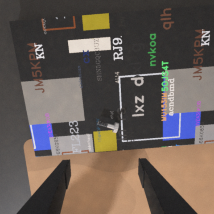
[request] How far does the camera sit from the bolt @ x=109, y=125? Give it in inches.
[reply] 6.7 in.
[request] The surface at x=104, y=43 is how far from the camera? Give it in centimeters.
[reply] 15.6 cm.
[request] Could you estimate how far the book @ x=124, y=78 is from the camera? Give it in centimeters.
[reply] 16.5 cm.
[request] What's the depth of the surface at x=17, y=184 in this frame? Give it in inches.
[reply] 7.9 in.
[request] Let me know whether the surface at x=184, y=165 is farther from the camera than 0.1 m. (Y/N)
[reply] Y.
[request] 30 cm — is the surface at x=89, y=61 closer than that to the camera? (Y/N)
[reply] Y.
